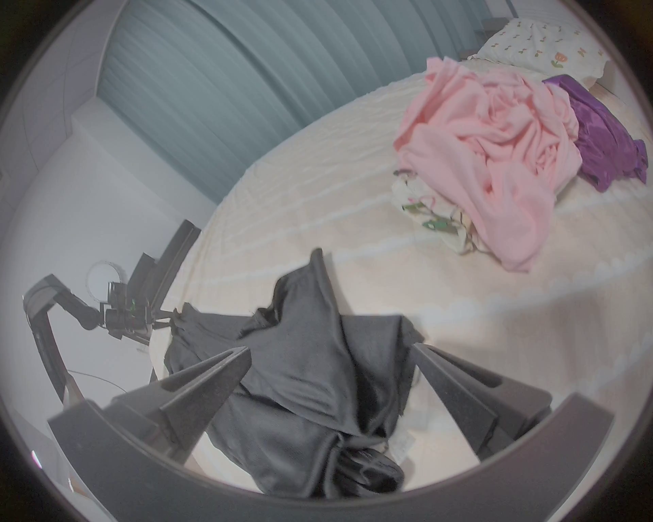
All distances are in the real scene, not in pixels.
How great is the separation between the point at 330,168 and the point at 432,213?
0.276m

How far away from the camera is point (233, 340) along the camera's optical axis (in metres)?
0.216

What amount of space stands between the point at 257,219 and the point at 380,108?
1.716 ft

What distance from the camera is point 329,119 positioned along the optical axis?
0.713 m

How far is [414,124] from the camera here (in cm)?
15.1

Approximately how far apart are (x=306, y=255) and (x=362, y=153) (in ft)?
0.801

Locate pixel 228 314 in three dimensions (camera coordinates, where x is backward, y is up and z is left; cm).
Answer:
(-28.3, -9.5, 17.5)

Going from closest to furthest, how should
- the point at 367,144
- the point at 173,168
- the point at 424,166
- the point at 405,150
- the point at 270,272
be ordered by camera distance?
the point at 424,166 → the point at 405,150 → the point at 270,272 → the point at 367,144 → the point at 173,168

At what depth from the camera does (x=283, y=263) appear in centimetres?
26.8

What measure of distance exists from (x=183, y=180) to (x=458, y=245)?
110.29 inches

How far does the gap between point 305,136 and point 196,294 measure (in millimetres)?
807

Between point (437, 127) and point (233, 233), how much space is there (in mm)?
548

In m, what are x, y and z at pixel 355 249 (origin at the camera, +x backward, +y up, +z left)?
(-0.201, 0.014, -0.033)

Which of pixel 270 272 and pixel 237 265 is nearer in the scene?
pixel 270 272

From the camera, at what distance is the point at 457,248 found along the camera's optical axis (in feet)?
0.417

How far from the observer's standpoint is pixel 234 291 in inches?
12.41

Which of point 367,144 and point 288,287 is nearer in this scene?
point 288,287

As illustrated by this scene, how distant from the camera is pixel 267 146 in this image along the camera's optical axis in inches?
55.23

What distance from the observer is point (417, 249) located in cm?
15.6

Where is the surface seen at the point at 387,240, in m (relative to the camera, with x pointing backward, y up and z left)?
(-0.182, 0.022, -0.066)

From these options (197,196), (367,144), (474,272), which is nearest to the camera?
(474,272)

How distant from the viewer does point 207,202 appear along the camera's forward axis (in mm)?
2118

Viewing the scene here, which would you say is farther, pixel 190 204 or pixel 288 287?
pixel 190 204
